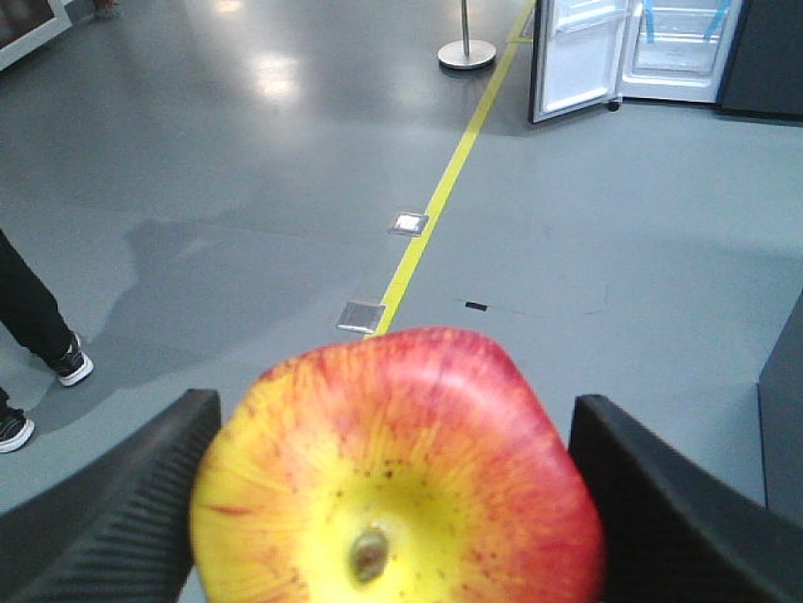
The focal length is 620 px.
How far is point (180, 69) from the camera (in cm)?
318.4
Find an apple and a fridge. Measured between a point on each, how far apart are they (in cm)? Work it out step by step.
Apple: pixel (389, 467), depth ~ 9.8 cm
Fridge: pixel (600, 50), depth ~ 227.2 cm
Difference in the image plane ~ 113.8 cm
Depth difference = 227.2 - 9.8 = 217.4 cm
Total distance = sqrt(difference in the image plane**2 + depth difference**2) = sqrt(113.8**2 + 217.4**2) = 245.4 cm
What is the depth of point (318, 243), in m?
2.04
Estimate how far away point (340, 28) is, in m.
3.40
